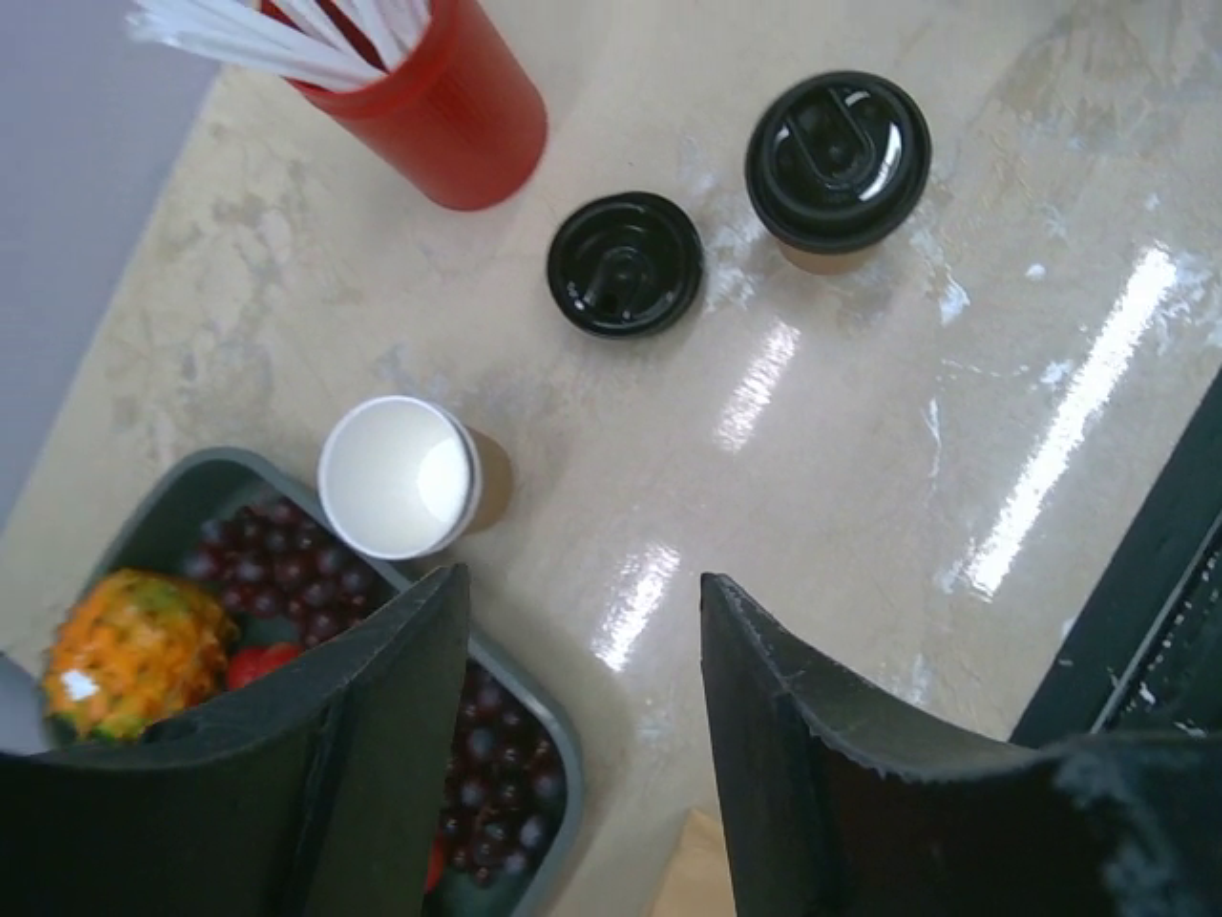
Could you tell me whether the black lid at 625,258 would fit into a gap 20 centimeters wide? Format: JSON
Answer:
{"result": true}
